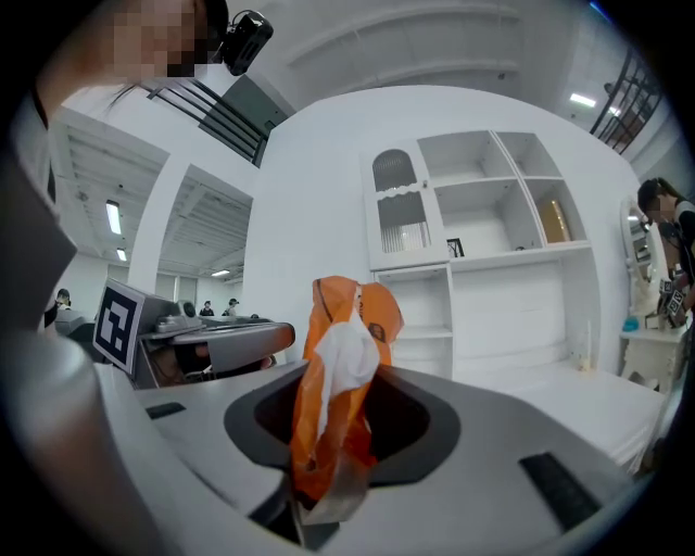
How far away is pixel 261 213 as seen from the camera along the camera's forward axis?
146.6 centimetres

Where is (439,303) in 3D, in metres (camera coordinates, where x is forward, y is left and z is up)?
(0.713, -0.429, -0.126)

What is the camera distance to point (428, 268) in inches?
22.20

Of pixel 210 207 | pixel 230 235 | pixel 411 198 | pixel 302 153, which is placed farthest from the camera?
pixel 230 235

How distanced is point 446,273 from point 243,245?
3853 millimetres

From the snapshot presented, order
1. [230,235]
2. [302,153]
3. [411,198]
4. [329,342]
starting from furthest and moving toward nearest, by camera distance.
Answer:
1. [230,235]
2. [302,153]
3. [411,198]
4. [329,342]

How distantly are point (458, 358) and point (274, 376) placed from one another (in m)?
0.86

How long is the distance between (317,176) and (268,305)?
3.614 ft

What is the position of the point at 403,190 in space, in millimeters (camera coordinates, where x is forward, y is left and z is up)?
(624, -231, 363)

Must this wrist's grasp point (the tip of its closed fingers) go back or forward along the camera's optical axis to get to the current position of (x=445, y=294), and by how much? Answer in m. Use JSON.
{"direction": "forward", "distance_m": 0.495}

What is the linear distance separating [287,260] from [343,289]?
1.17m

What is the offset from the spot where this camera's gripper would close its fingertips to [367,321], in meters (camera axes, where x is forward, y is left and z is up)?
(0.001, -0.020, 0.023)

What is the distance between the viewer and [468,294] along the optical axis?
67.0cm

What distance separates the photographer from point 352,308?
0.10 m

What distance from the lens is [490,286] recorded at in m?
0.63

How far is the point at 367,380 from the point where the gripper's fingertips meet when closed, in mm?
29

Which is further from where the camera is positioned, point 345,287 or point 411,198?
point 411,198

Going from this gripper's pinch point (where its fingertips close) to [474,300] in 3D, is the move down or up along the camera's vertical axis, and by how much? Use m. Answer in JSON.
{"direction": "down", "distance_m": 0.056}

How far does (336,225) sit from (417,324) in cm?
75.6

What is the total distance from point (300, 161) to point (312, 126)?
552 millimetres

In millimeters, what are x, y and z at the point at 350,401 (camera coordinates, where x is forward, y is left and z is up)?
(80, -1, -71)

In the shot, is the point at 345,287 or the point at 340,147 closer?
the point at 345,287

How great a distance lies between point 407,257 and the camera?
582mm

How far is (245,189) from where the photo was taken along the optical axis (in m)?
1.52

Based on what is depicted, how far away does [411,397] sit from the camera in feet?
0.20

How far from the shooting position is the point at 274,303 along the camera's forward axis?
3.886 feet

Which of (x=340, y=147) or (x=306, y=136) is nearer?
(x=340, y=147)
